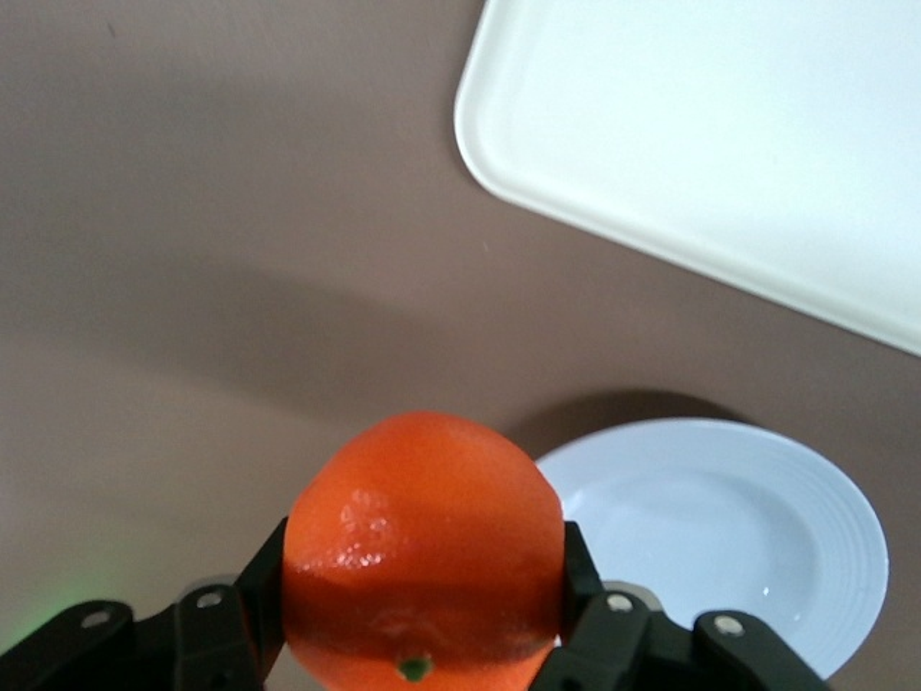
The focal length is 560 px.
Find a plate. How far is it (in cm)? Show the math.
Location: (717, 514)
Opposite edges: (538, 460), (886, 587)
Span in pixels = sqrt((886 - 538)**2 + (587 - 460)**2) = 370 px
Actual span ~ 18.9 cm
Distance = focal length * actual span / span in pixels = 560 * 18.9 / 370 = 28.6 cm
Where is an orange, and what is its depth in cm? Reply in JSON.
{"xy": [423, 562], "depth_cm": 11.5}
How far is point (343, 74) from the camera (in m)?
0.242
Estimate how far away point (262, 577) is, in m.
0.122
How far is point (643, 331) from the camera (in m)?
0.276
